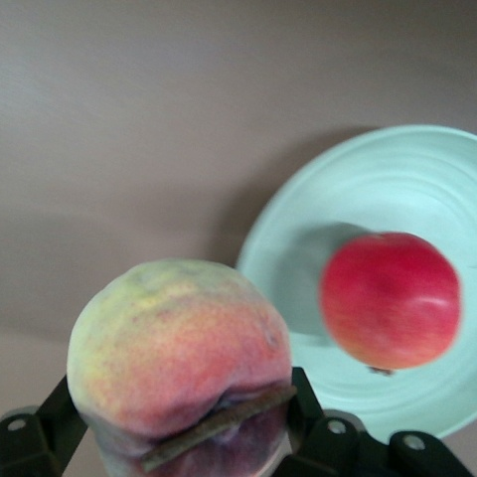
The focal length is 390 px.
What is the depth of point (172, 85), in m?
0.23
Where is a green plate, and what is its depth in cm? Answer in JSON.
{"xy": [453, 168], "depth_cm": 25.4}
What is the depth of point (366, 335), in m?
0.21
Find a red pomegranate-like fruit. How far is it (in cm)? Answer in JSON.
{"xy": [391, 298], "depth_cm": 20.0}
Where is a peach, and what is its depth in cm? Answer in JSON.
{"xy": [180, 348], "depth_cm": 10.7}
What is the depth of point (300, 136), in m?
0.25
